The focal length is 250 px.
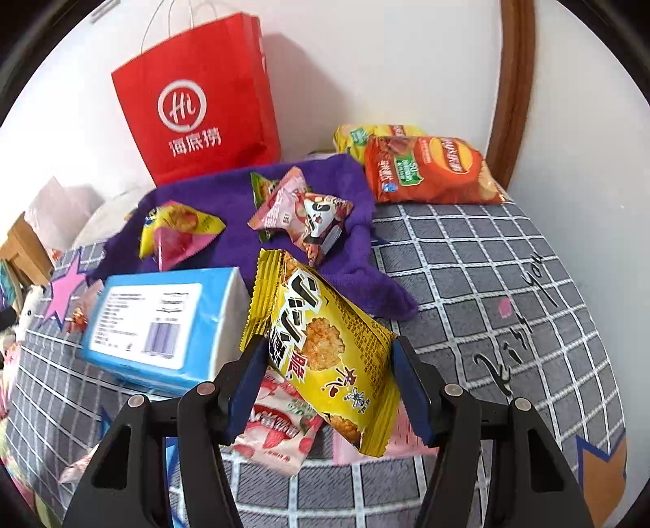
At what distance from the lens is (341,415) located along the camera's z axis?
0.09 m

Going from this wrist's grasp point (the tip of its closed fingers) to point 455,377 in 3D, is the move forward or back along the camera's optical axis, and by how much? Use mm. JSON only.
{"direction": "forward", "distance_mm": 30}

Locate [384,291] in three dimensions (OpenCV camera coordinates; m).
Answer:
(0.043, 0.012, 0.192)

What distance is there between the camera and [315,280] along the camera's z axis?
0.363 ft

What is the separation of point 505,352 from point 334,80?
464 millimetres

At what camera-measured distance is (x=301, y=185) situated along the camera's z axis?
0.23m

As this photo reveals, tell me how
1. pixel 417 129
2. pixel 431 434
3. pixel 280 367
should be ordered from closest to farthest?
pixel 431 434, pixel 280 367, pixel 417 129

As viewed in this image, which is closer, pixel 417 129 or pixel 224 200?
pixel 224 200

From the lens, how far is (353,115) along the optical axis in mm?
394

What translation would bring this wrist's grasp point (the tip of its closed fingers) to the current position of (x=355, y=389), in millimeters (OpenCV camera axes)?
(10, 11, -31)

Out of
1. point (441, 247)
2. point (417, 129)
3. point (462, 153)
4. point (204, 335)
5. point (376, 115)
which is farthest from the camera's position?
point (376, 115)

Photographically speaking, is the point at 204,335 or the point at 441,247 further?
the point at 441,247

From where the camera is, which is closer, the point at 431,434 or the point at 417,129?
the point at 431,434

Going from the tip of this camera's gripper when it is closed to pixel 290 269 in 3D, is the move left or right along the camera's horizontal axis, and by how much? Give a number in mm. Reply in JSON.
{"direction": "left", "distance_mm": 19}

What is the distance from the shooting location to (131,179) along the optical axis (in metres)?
0.42

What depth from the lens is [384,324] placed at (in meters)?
0.20

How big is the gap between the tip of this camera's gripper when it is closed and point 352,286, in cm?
6.4

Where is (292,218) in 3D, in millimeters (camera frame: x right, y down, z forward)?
(-35, -55, 232)

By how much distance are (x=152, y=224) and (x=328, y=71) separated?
370 mm

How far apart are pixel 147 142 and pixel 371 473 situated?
49.6 cm

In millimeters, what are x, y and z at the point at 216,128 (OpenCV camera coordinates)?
(-162, -212, 285)

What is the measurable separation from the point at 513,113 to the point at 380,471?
61.2 centimetres

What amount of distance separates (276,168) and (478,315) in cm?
30.3

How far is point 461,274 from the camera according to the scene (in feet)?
0.72

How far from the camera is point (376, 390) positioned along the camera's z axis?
0.10 m

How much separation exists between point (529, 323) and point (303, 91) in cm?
47.2

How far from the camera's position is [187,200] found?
1.054 ft
